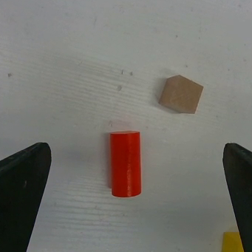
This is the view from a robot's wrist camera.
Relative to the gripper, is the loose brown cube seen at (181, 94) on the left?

no

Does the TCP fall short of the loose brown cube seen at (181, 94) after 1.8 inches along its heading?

yes

